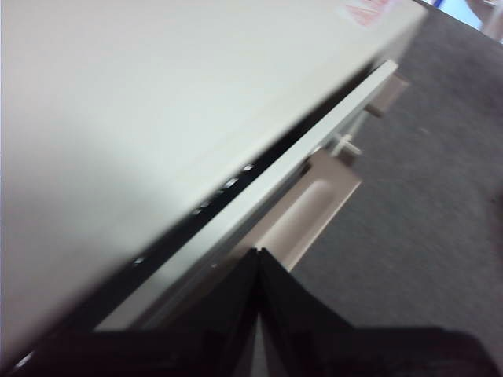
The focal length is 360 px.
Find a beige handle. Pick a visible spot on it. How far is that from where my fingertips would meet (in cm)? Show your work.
Where the fingertips would meet: at (260, 274), depth: about 12.3 cm
Beige handle: at (291, 227), depth: about 14.6 cm
Ahead = object depth - fingertip depth = 14.6 - 12.3 = 2.3 cm
Right of the fingertips: about 1.3 cm
Down from the fingertips: about -1.4 cm
Straight-line distance = sqrt(ahead^2 + right^2 + down^2) = sqrt(2.3^2 + 1.3^2 + (-1.4)^2) = 3.0 cm
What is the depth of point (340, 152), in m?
0.305
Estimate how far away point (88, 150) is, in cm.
13.1
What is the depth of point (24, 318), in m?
0.100
